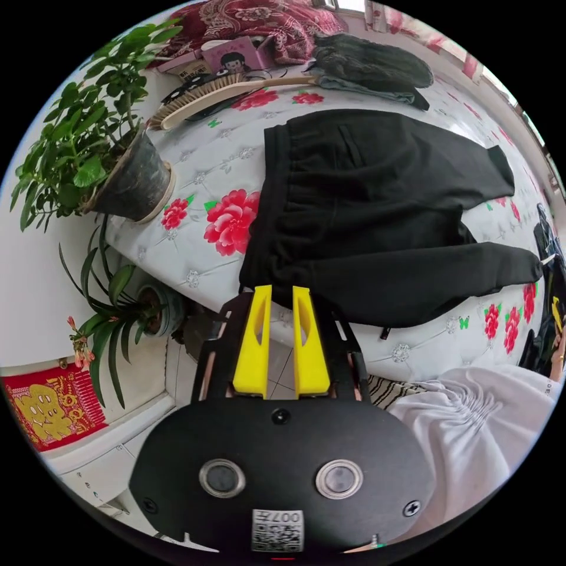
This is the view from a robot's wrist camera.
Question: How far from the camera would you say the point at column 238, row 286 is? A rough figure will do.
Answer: 27 cm.

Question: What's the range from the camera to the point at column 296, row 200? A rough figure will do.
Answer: 25 cm.

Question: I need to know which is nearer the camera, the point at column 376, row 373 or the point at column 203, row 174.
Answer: The point at column 376, row 373.

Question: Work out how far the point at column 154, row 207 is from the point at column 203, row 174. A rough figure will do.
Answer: 14 cm.

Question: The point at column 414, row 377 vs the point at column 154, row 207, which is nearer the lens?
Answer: The point at column 414, row 377.

